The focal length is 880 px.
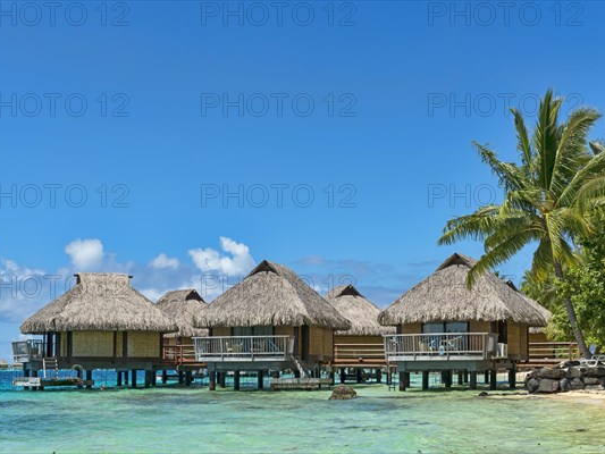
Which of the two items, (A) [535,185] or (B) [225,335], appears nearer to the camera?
(A) [535,185]

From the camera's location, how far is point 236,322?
3272 centimetres

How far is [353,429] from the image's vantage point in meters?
17.6

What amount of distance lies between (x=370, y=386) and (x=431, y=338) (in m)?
6.94

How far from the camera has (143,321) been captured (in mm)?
36699

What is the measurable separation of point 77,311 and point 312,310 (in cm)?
993

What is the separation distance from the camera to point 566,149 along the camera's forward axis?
25932 millimetres

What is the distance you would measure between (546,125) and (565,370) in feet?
23.2

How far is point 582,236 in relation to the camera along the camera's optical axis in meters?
24.5

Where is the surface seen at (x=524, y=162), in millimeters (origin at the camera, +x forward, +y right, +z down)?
(27224, 6865, -1979)

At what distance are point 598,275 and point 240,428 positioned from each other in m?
10.7

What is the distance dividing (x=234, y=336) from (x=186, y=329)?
9723 millimetres

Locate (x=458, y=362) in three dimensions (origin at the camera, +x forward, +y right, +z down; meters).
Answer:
(27.71, 4.88, 4.26)

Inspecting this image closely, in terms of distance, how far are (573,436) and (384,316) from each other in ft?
52.4

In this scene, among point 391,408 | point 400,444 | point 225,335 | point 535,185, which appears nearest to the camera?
point 400,444

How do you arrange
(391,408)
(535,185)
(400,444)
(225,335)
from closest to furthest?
1. (400,444)
2. (391,408)
3. (535,185)
4. (225,335)

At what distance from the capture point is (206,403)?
26.4m

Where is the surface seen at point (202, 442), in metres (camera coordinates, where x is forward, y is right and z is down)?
(16.38, -1.85, 3.98)

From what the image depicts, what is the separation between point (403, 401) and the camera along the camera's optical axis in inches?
979

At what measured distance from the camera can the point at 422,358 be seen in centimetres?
2804

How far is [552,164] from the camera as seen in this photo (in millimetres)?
25968

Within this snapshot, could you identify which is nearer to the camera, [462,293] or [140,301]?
[462,293]

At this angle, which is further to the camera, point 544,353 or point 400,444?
point 544,353
